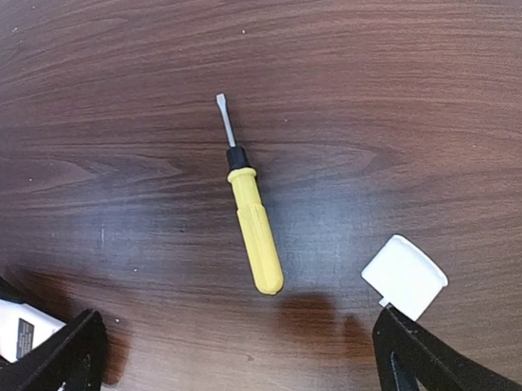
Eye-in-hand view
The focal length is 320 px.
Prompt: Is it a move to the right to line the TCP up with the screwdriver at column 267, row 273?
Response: yes

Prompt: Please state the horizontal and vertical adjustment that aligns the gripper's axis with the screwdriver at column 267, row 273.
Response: right: 0.017 m; down: 0.048 m

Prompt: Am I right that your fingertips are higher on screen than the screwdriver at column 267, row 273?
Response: no

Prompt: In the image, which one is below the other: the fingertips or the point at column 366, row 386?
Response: the point at column 366, row 386

